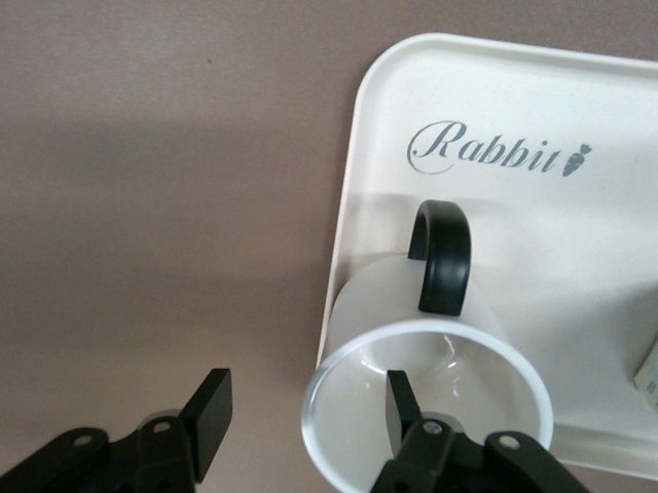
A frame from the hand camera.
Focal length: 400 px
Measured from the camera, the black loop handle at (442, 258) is six inches away.
